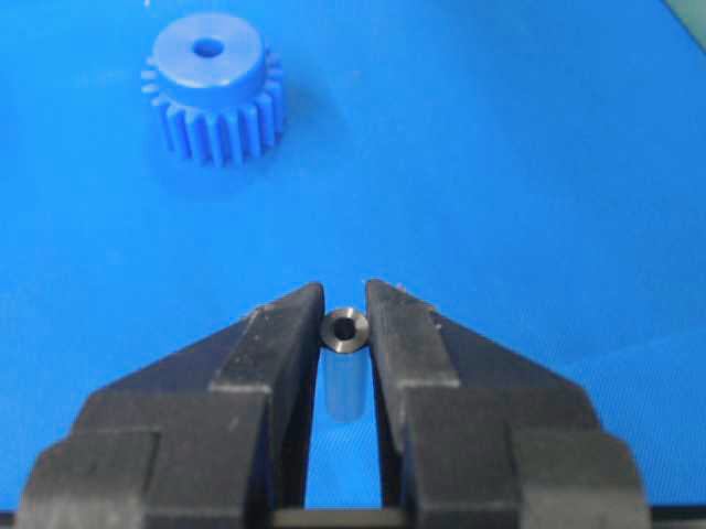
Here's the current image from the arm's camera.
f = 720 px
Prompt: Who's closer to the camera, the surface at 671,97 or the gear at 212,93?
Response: the gear at 212,93

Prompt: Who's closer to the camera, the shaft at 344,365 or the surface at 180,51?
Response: the shaft at 344,365

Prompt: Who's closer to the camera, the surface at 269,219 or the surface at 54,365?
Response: the surface at 54,365

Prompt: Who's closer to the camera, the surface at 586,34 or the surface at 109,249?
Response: the surface at 109,249

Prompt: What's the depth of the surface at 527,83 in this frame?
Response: 36.6 centimeters

